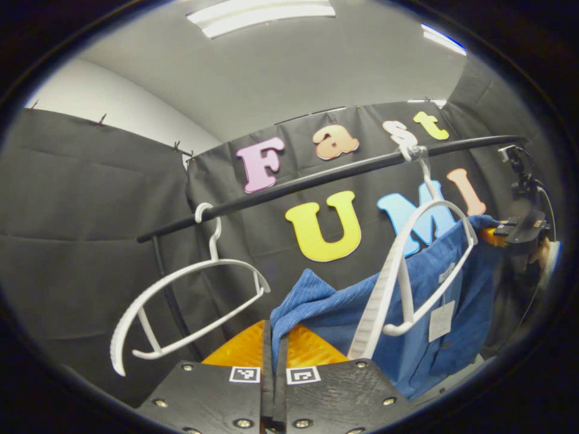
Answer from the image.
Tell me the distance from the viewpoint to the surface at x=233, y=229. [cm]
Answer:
103.0 cm
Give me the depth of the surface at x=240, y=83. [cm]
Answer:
173.2 cm
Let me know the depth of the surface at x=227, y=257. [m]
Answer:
0.986 m
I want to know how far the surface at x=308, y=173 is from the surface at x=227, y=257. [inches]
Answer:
26.7 in
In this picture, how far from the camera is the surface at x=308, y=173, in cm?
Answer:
101.9 cm
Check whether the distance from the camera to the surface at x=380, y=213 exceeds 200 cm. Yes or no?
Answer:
no
